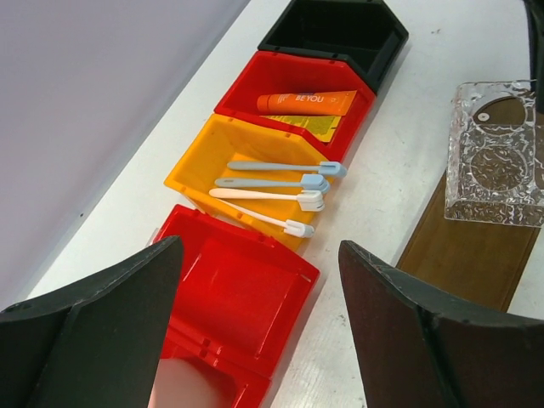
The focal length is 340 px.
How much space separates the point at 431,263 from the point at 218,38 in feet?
1.939

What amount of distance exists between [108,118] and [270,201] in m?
0.337

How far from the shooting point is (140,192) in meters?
0.536

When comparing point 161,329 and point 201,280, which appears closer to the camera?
point 161,329

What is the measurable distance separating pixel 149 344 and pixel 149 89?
0.592m

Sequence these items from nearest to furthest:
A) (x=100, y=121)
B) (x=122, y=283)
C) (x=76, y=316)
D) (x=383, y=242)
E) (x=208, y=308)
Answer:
(x=76, y=316) < (x=122, y=283) < (x=383, y=242) < (x=208, y=308) < (x=100, y=121)

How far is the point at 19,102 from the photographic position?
0.451 metres

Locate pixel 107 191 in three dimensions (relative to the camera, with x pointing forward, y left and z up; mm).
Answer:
(561, 274, 27)

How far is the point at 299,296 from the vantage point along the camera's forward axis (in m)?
0.350

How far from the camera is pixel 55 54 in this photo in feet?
1.533

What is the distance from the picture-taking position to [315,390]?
0.338 m

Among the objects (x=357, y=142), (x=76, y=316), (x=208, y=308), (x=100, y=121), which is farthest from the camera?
(x=100, y=121)

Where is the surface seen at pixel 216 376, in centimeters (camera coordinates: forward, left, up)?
(33.6, 5.4, -17.1)

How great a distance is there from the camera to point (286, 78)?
48.9cm

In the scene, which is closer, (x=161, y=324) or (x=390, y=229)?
(x=161, y=324)

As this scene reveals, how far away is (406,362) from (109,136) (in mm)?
612

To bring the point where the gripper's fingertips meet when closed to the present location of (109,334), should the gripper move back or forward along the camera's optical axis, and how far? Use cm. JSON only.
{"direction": "back", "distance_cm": 6.4}

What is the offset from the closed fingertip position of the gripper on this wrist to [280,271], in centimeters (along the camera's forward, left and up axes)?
(25.1, -1.7, -5.9)

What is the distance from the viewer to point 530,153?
0.839 feet

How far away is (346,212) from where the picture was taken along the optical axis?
41.5 centimetres

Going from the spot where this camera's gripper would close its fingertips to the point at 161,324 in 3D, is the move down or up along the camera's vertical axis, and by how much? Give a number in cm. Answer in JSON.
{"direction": "down", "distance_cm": 2.6}

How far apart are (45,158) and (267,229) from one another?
37.8 cm

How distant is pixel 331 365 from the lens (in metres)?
0.344

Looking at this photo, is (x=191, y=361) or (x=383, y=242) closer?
(x=191, y=361)

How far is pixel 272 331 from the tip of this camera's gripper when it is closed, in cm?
21.2

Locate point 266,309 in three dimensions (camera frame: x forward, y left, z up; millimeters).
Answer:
(386, 4, -118)

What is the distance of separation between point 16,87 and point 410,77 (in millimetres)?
545
